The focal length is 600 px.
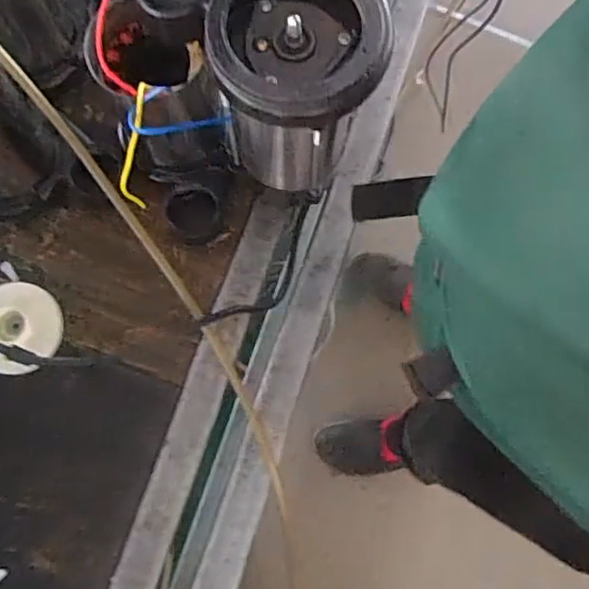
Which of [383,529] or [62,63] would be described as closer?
[62,63]

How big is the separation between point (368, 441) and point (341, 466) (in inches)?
3.01

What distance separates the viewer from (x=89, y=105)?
23.43 inches

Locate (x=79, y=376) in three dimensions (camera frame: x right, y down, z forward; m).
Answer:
(-0.196, 0.074, 0.550)

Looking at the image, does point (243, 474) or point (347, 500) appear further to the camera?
point (347, 500)

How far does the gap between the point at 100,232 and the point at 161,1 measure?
26.1cm

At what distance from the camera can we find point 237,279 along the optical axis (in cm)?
57.4

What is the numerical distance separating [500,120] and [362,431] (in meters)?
1.049

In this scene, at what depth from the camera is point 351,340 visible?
1365 millimetres

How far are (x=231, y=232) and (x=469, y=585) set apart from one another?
948mm

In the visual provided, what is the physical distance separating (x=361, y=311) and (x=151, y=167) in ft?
2.868

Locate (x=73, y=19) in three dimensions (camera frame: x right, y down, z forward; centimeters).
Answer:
(-23.4, -29.0, 60.3)

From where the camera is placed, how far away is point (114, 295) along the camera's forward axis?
1.856 feet

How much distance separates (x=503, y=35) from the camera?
1.280 meters

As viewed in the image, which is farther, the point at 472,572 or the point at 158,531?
the point at 472,572

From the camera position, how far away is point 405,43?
62.7cm

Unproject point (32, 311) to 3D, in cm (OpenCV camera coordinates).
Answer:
(-23.9, 1.5, 54.3)

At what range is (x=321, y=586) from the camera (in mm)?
1227

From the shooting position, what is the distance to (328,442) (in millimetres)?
1290

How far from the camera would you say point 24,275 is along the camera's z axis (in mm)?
561

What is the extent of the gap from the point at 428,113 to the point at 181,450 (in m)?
1.136
